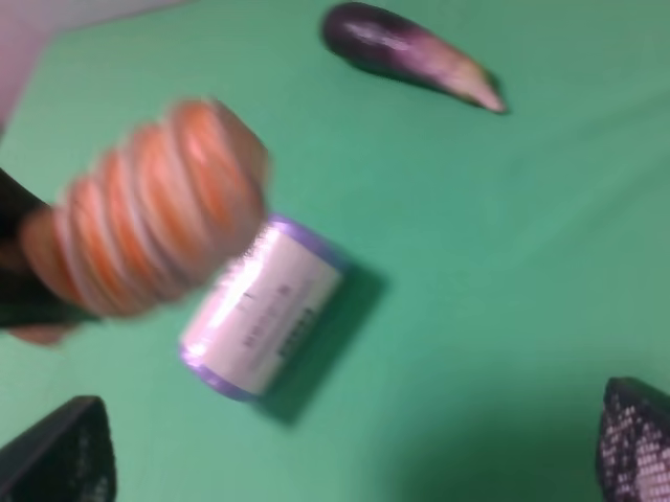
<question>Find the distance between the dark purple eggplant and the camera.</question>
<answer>Around 45cm</answer>
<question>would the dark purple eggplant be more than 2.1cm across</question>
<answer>Yes</answer>
